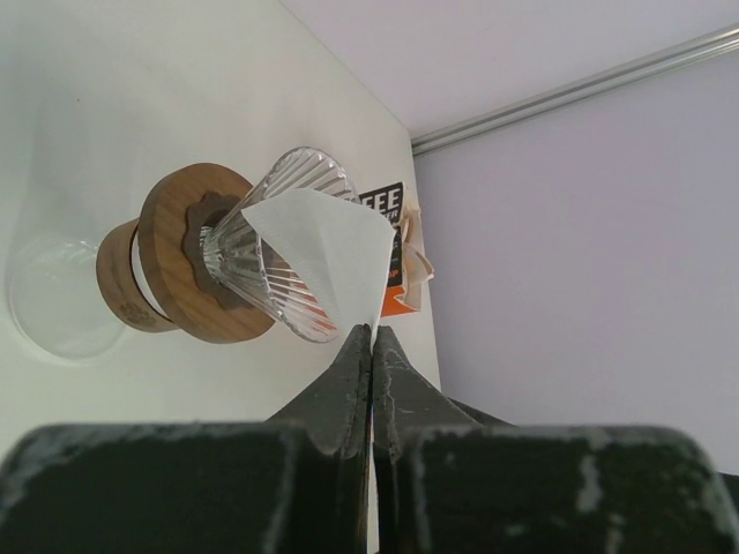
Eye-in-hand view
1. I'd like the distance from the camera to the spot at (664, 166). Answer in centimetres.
80.9 cm
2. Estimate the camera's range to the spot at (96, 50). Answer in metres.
0.394 m
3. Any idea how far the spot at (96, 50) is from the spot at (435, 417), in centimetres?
43.7 cm
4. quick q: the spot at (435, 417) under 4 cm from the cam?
nope
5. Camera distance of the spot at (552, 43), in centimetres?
78.4 cm
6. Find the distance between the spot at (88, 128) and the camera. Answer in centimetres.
37.3 cm
